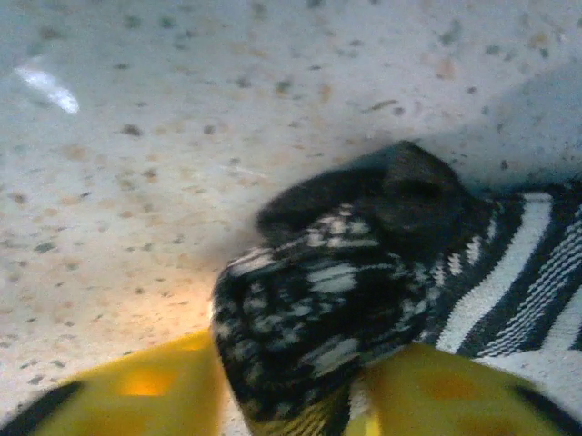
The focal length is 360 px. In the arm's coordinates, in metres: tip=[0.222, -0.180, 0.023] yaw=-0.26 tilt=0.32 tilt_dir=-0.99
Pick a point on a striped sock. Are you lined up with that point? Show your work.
Striped sock: at (345, 300)
Where the gripper would land: (283, 302)
Error right in the image: about 0.008 m
Error up in the image: about 0.027 m
Image right, in the arm's axes = (cos(yaw), sin(yaw)) = (cos(-0.26), sin(-0.26)) = (0.966, -0.257)
Image up, in the arm's axes = (-sin(yaw), cos(yaw)) = (0.257, 0.966)
Move = error right * image right + error up * image up = 0.008 * (0.966, -0.257) + 0.027 * (0.257, 0.966) = (0.015, 0.024) m
New position = tip + move = (0.222, -0.180) + (0.015, 0.024) = (0.237, -0.156) m
Distance to move = sqrt(0.015^2 + 0.024^2) = 0.028 m
Lined up (within 0.02 m)? 0.028 >= 0.02, so no
